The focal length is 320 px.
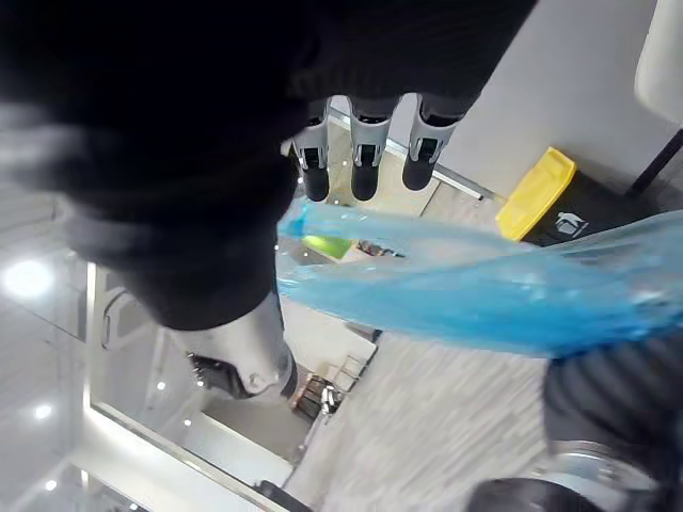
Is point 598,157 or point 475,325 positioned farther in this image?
point 598,157

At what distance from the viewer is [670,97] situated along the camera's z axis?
70.3 cm

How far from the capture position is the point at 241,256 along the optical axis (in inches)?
5.81

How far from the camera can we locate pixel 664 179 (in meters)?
1.193

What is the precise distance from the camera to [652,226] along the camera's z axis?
0.221 m

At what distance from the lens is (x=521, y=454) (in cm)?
124.9

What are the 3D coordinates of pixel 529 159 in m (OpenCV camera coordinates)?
(0.830, -0.456, 1.347)

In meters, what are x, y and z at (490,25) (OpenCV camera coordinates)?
(0.037, -0.056, 0.075)

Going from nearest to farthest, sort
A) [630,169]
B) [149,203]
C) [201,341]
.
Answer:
[149,203], [201,341], [630,169]

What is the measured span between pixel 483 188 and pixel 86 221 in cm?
158.0

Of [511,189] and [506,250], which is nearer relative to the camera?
[506,250]

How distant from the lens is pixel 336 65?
0.244 feet

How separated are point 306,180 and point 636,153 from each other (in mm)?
1579

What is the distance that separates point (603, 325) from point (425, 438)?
2.094m

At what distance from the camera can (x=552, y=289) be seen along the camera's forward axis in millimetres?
201

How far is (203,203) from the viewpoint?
8.4cm

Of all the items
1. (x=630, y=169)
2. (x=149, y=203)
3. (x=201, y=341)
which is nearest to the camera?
(x=149, y=203)

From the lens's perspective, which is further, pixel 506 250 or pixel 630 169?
pixel 630 169

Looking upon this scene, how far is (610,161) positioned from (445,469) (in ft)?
5.189

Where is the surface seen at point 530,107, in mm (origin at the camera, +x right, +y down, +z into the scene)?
(797, -642, 1284)

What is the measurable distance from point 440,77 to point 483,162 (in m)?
1.535

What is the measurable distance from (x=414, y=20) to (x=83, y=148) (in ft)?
0.305

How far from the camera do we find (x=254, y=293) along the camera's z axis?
167mm
